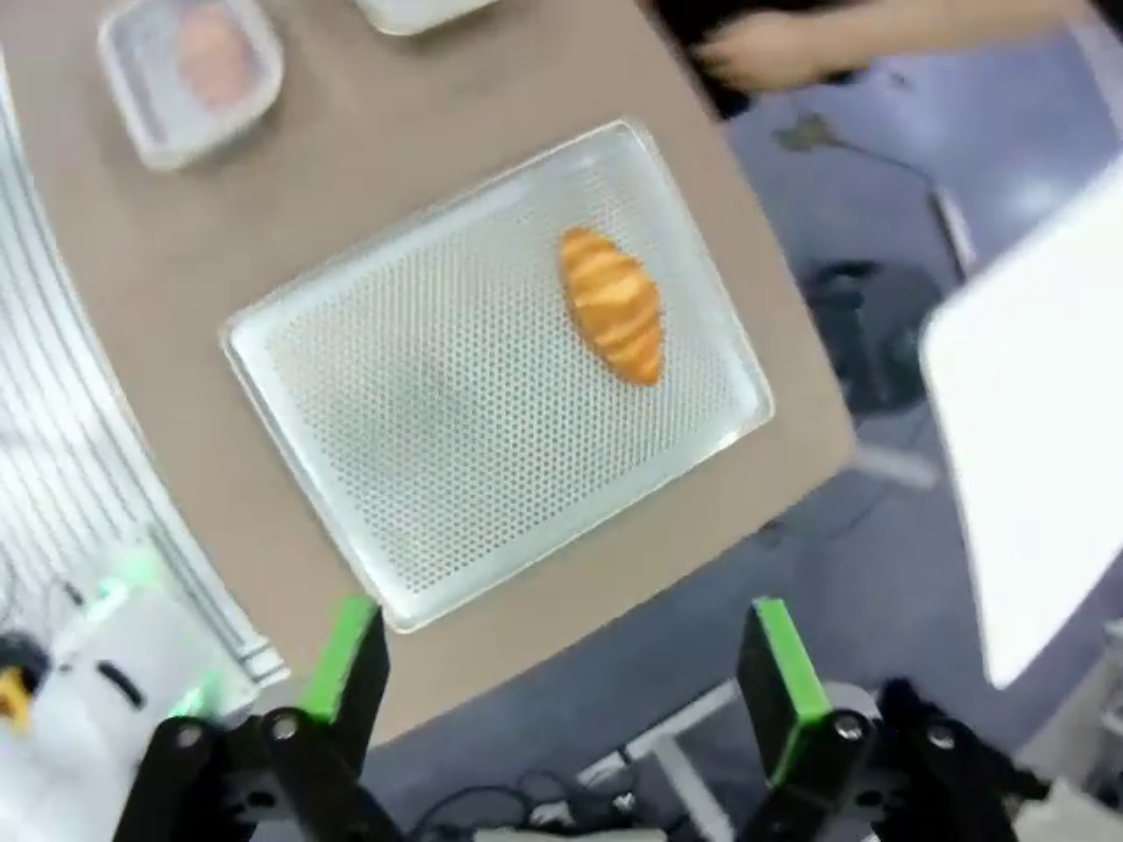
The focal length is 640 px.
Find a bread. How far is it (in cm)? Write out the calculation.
Position in the image: (609, 290)
Edges: (604, 238), (626, 380)
Size in the image = √((626 - 604)² + (380 - 238)²) = 144 px
Physical size ≈ 12.1 cm
Depth = focal length × physical size / size in the image = 640 × 12.1 / 144 = 53.8 cm
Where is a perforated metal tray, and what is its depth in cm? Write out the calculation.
Position in the image: (427, 386)
Edges: (301, 483), (712, 263)
Size in the image = √((712 - 301)² + (483 - 263)²) = 466 px
Physical size ≈ 40.9 cm
Depth = focal length × physical size / size in the image = 640 × 40.9 / 466 = 56.2 cm
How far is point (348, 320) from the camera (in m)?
0.497
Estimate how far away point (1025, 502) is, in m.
0.718
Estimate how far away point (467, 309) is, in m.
0.519
